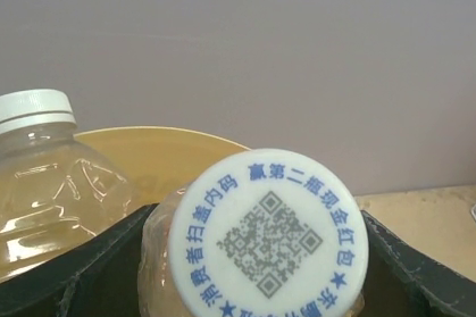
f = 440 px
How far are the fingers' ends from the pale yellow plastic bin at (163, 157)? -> 16.0 cm
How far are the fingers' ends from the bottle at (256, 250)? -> 5.6 cm
